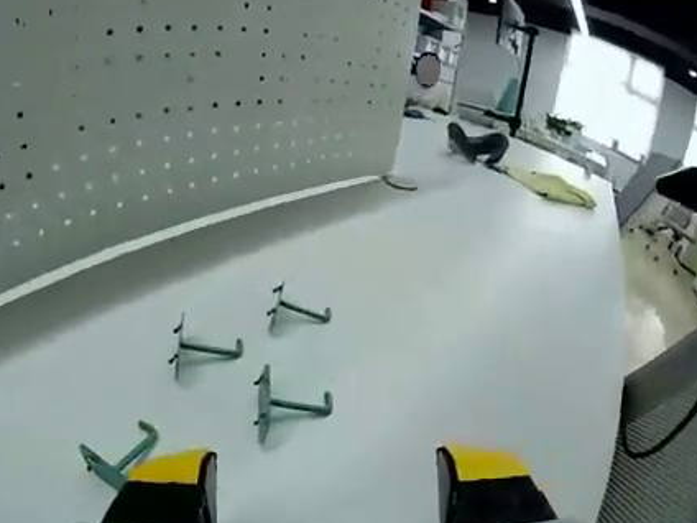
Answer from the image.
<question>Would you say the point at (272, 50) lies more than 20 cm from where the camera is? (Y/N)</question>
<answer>Y</answer>
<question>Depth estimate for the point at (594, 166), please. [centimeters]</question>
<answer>Depth: 253.1 cm.</answer>
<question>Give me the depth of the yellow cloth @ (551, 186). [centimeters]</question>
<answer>Estimated at 75.4 cm.</answer>
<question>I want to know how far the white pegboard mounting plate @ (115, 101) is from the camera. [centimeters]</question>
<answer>It's 21.4 cm away.</answer>
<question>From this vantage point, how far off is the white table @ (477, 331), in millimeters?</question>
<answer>264 mm.</answer>
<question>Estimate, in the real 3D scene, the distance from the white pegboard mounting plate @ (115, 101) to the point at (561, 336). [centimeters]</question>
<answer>Somewhere around 43.6 cm.</answer>
